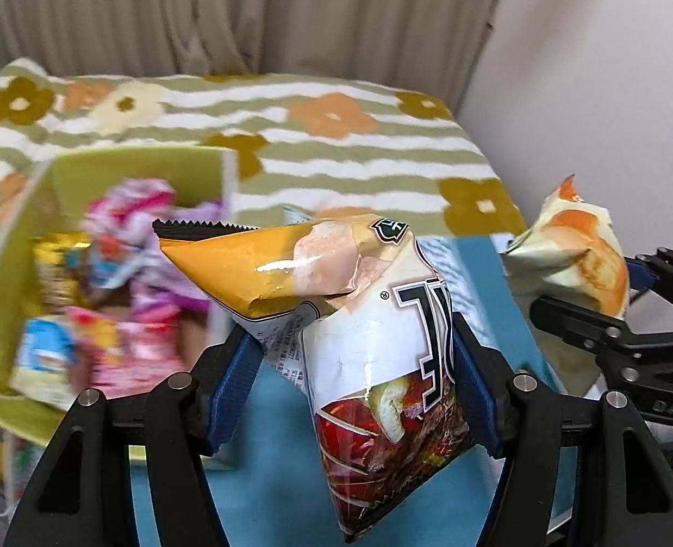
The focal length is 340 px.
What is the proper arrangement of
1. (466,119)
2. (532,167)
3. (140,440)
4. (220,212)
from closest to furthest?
(140,440)
(220,212)
(532,167)
(466,119)

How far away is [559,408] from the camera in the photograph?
0.211ft

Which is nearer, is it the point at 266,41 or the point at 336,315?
the point at 336,315

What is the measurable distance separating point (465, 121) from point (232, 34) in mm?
1062

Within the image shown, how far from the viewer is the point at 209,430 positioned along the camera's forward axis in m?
0.07

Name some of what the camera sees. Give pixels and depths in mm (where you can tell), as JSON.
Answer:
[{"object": "blue cloth", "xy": [273, 508], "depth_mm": 253}, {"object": "green box", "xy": [6, 280]}, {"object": "orange-and-cream cake packet", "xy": [572, 247]}, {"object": "white-and-red chip bag", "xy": [387, 389], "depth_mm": 88}, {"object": "yellow packet", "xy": [267, 274], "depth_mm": 94}]

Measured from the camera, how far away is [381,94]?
1176mm

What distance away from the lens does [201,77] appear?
1.03 meters

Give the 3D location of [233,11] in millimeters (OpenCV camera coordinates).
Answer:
(-400, -946, 912)

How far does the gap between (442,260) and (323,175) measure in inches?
18.22

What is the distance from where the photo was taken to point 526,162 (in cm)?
97.2

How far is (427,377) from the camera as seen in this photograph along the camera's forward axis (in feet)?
0.30

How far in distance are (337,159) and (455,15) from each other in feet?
3.03

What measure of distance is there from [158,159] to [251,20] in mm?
1023

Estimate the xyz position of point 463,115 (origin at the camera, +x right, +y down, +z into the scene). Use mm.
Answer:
(579, -709, 1324)

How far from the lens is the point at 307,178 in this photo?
80.6 centimetres

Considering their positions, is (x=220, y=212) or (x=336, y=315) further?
(x=220, y=212)

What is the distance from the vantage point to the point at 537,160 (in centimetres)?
91.9
